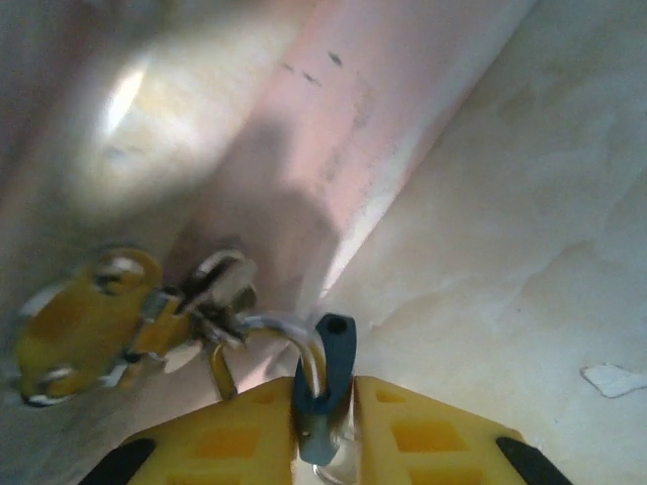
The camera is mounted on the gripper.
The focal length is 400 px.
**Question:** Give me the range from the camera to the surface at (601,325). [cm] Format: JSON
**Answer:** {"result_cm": 8.8}

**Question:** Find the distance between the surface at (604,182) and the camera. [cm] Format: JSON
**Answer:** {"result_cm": 9.0}

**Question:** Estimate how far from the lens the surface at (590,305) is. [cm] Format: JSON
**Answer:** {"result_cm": 8.9}

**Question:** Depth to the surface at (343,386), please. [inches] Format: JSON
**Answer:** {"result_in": 3.2}

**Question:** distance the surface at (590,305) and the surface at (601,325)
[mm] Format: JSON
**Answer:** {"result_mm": 5}

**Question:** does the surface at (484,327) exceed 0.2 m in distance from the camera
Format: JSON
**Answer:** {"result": false}

